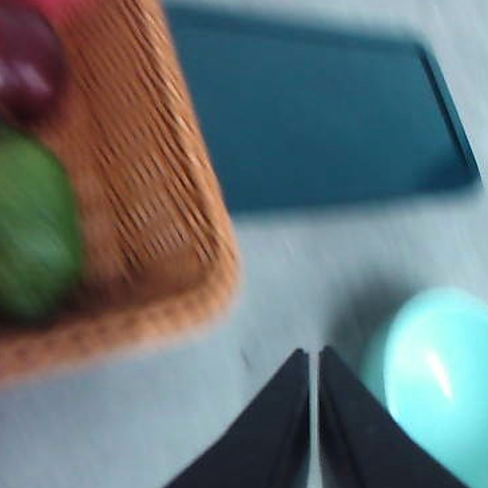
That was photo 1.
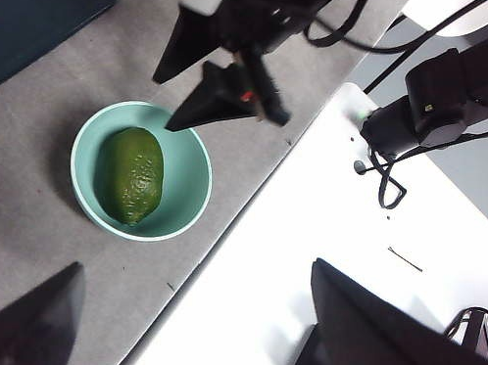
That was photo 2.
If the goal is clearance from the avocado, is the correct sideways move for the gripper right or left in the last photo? right
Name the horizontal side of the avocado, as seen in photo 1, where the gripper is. right
